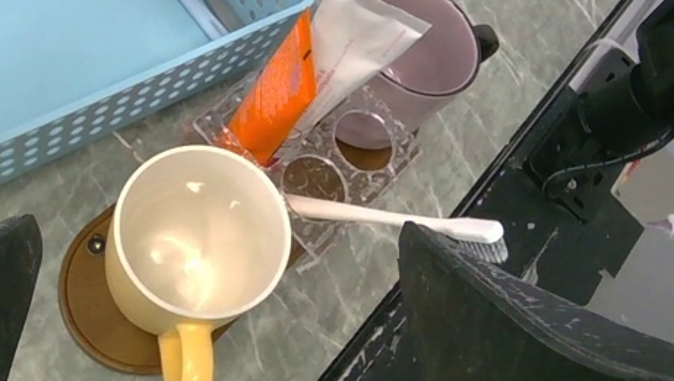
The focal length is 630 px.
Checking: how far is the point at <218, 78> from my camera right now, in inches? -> about 16.9 in
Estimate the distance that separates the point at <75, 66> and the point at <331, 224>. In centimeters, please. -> about 21.5 cm
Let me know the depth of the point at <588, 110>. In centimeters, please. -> about 57.2 cm
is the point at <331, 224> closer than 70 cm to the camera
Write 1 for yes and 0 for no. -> 1
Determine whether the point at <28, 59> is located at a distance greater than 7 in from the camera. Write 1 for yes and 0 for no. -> 1
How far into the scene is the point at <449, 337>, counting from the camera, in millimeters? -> about 120 mm
